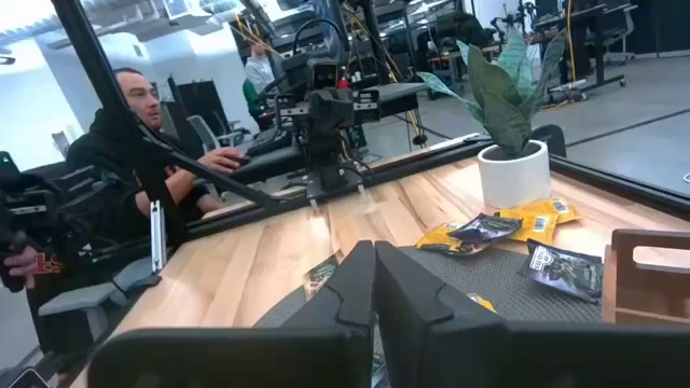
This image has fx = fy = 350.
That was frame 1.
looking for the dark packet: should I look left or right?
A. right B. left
A

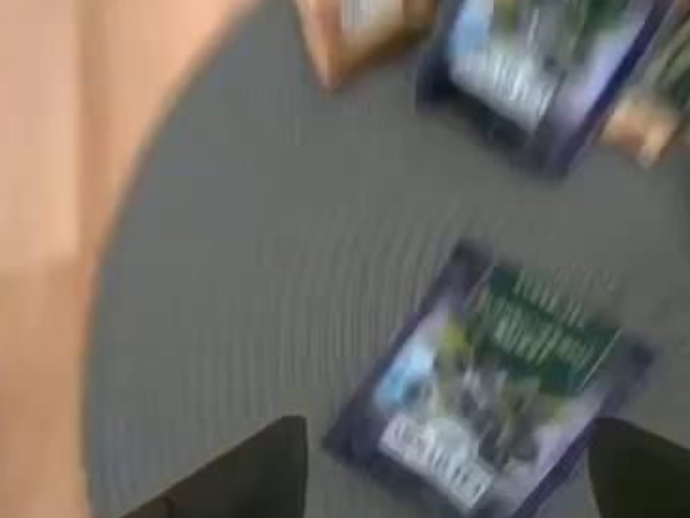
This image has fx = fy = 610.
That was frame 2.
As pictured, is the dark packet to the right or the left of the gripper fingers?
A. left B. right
B

